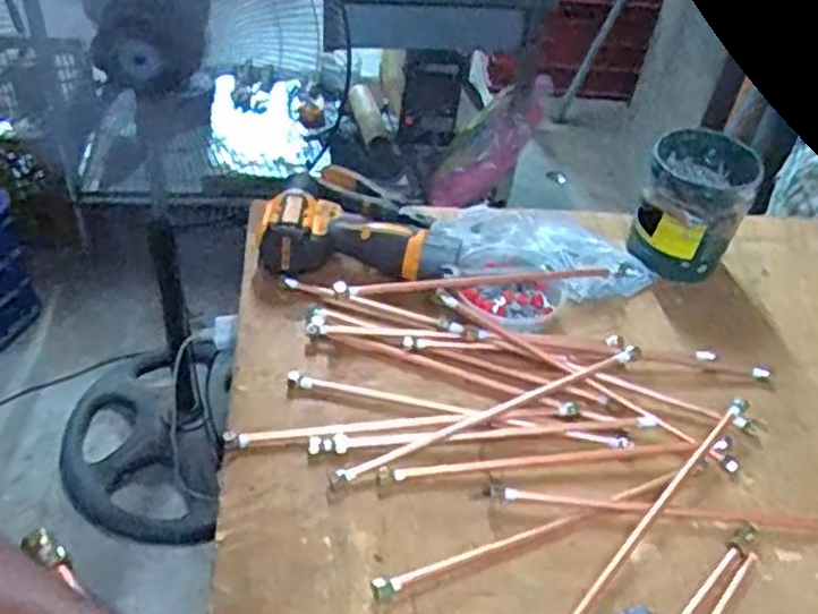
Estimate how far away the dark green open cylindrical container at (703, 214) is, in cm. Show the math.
Edge pixels: (720, 131), (662, 278)
True size: about 17.4 cm
Size in the image = sqrt((720 - 662)^2 + (278 - 131)^2) = 158 px
Focal length: about 790 px
Depth = focal length * true size / size in the image = 790 * 17.4 / 158 = 87.0 cm
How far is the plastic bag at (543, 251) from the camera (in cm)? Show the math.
Edge pixels: (454, 272), (652, 272)
True size: about 21.5 cm
Size in the image = 652 - 454 = 198 px
Depth = focal length * true size / size in the image = 790 * 21.5 / 198 = 85.8 cm
